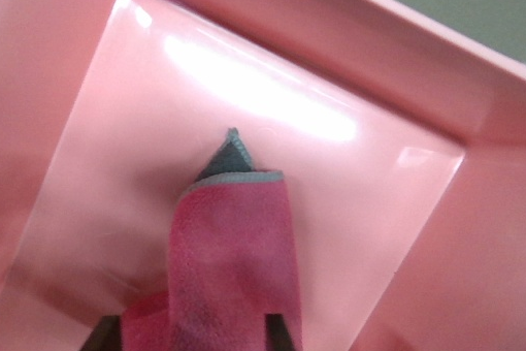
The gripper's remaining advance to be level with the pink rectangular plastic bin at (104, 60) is 75 millimeters.
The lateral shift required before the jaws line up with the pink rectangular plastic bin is 53 millimeters left.
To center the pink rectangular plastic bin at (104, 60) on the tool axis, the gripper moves 53 millimeters left and 122 millimeters up.
